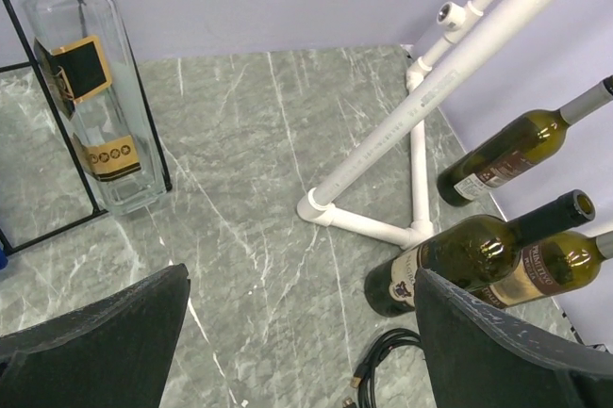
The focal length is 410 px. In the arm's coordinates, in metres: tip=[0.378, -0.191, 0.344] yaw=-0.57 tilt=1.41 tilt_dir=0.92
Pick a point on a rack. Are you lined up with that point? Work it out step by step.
Rack: at (371, 227)
Where the gripper would land if lowered vertically: (165, 384)
Gap right in the picture ≈ 0.235 m
Gap up in the picture ≈ 0.224 m
Picture right, in the arm's axes = (cos(yaw), sin(yaw)) = (cos(-0.57), sin(-0.57)) = (0.842, -0.540)
Picture up, in the arm's axes = (-sin(yaw), cos(yaw)) = (0.540, 0.842)
Move = gap right · picture right + gap up · picture up = 0.235 · (0.842, -0.540) + 0.224 · (0.540, 0.842) = (0.319, 0.062) m
Target = tip + move = (0.378, -0.191) + (0.319, 0.062) = (0.697, -0.129) m
Length of the move = √(0.319² + 0.062²) = 0.325 m
Lined up (within 0.02 m)? 0.325 ≥ 0.02, so no
